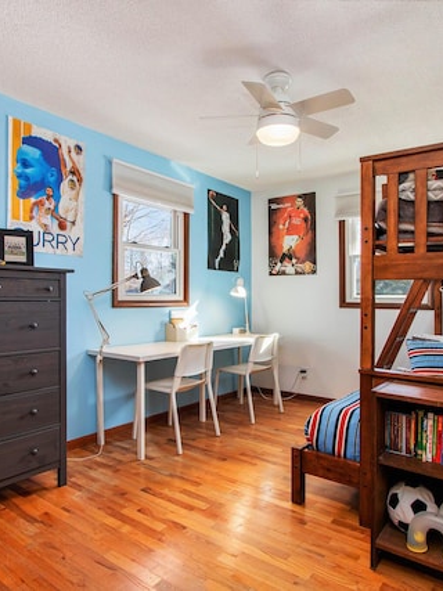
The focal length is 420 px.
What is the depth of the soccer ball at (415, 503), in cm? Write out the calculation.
Endpoints: (389, 520), (432, 492)
Real size ≈ 22.3 cm
Size in pixels = √((432 - 389)² + (520 - 492)²) = 51 px
Distance from the camera = focal length × real size / size in pixels = 420 × 22.3 / 51 = 183.6 cm
